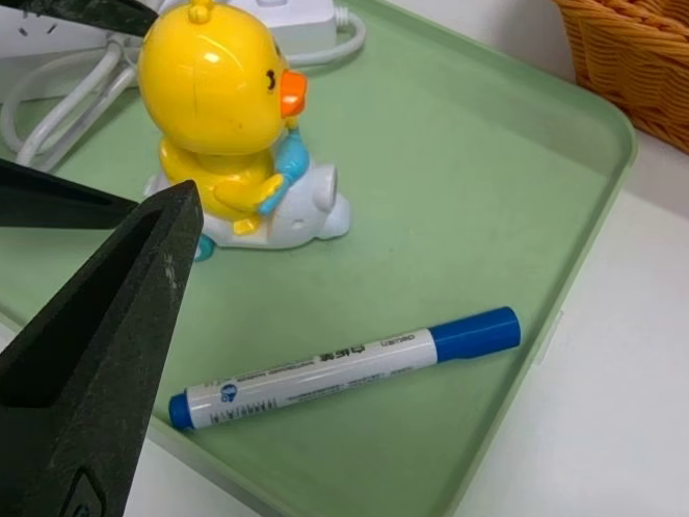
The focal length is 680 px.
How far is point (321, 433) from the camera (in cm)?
27.0
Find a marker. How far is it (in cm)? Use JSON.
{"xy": [218, 402], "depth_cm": 25.8}
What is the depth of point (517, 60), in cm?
38.4
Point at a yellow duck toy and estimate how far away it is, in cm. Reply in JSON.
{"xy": [222, 89], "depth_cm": 23.0}
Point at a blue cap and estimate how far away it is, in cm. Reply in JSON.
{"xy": [481, 334], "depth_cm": 28.2}
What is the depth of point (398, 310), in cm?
30.3
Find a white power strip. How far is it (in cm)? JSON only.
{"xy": [5, 41], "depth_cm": 33.8}
